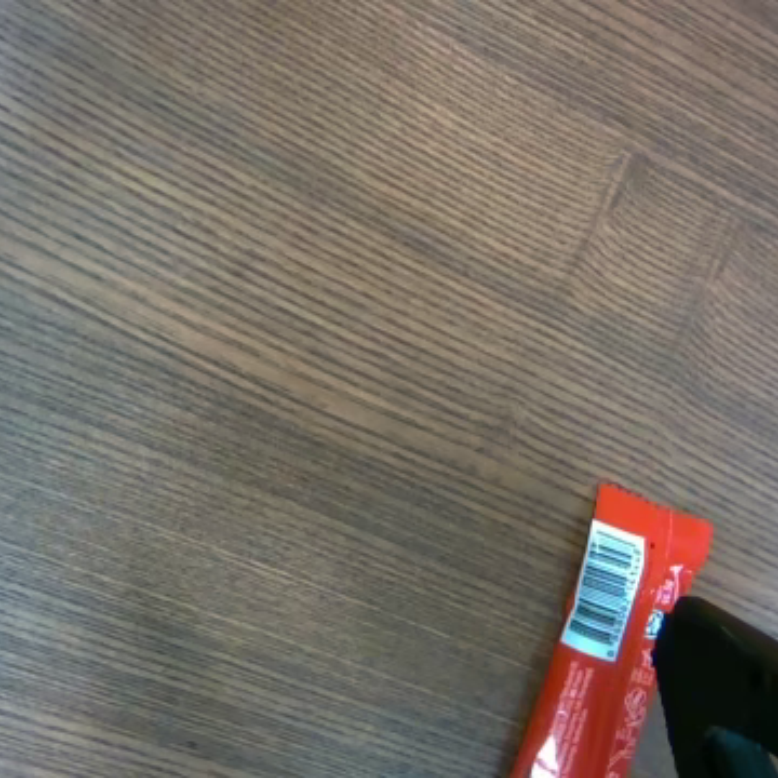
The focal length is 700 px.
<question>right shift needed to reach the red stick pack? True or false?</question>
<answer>True</answer>
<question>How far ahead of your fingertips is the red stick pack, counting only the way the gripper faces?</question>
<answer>76 millimeters</answer>
